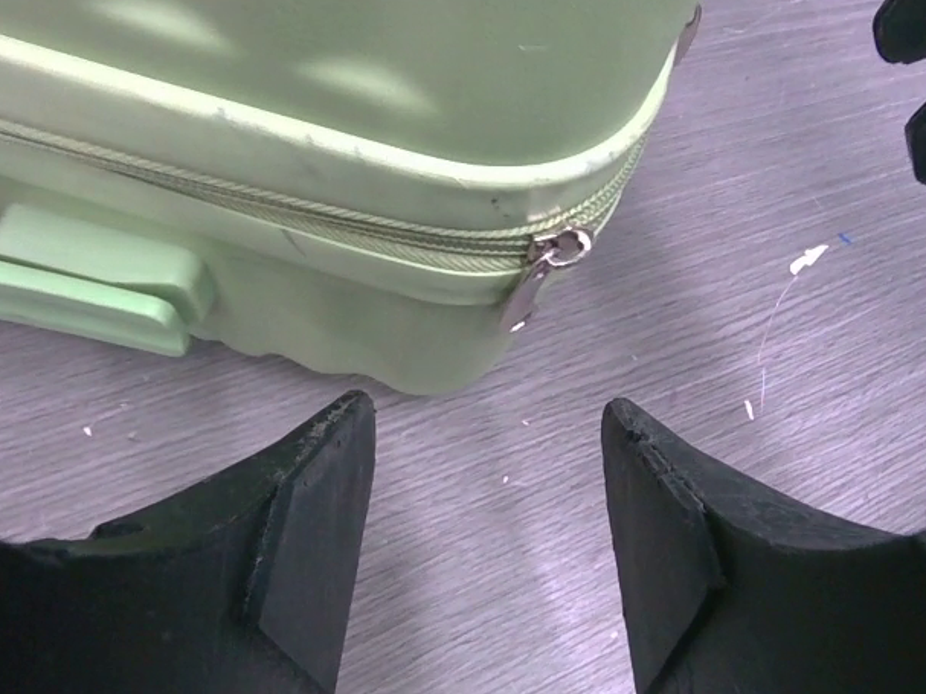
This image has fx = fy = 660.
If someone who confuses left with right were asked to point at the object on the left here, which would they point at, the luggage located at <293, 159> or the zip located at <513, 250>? The zip
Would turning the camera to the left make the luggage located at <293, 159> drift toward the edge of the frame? No
